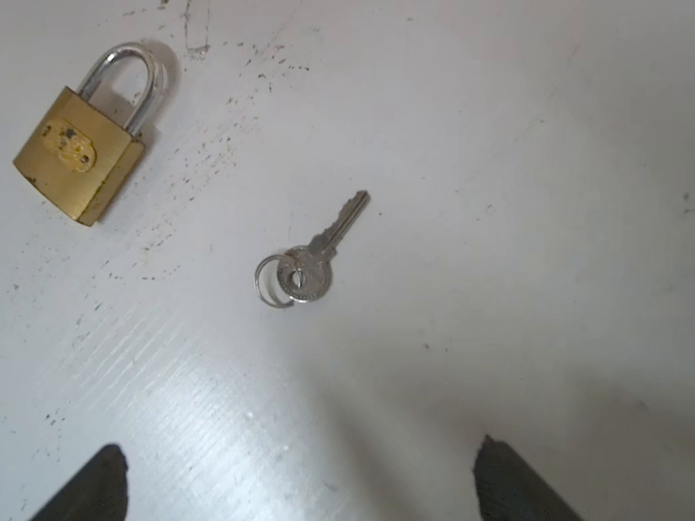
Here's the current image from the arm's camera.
Seen from behind a backlit sign showing this photo, does the padlock appear to the left or right of the key at (302, 277)? Return JSON. -> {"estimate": "right"}
In a left-to-right mirrored copy of this picture, which half holds the padlock: left or right? Return JSON. -> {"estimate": "right"}
A scanner reads this picture one horizontal line at a time, beginning with the bottom line. Which of the key at (302, 277) or the padlock does it reach first? Return JSON. -> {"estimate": "the key"}
